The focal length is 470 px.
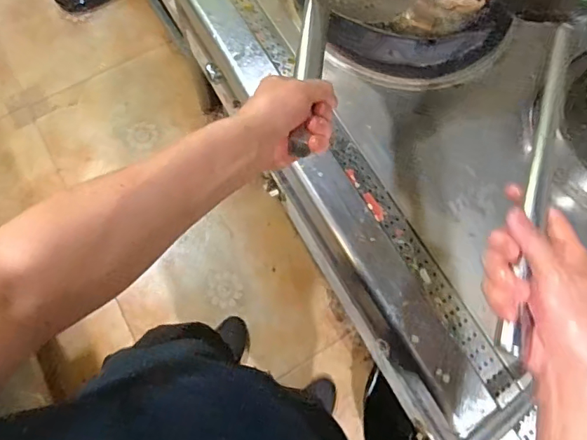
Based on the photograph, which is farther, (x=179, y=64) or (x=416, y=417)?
(x=179, y=64)

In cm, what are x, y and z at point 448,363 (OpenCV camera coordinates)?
(21.8, 19.7, 70.8)

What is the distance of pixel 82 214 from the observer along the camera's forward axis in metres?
0.36

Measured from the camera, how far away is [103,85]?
5.252 ft

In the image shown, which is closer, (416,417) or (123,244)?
(123,244)

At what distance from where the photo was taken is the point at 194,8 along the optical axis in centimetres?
81.3

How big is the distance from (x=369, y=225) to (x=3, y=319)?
0.53m

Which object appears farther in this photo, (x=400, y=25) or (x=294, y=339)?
(x=294, y=339)

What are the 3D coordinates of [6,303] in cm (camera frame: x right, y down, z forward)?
(-19.6, 5.5, 32.2)

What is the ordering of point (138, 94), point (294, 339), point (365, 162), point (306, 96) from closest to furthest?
point (306, 96), point (365, 162), point (294, 339), point (138, 94)

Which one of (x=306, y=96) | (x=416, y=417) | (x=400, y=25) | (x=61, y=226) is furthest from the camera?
(x=416, y=417)

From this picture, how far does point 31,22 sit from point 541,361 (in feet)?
5.97

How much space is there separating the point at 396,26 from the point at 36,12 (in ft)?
4.71

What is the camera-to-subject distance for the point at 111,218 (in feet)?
1.19

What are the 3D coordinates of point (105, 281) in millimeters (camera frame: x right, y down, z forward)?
(-147, 46, 368)

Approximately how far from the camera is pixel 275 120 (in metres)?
0.42

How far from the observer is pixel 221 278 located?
150.1 centimetres

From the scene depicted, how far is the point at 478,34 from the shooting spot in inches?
30.98

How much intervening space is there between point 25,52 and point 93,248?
157.5 cm

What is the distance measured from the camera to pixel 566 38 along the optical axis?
50.7cm

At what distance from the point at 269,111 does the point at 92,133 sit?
4.627ft

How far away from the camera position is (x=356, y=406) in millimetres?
1471

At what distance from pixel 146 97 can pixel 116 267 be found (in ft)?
4.81
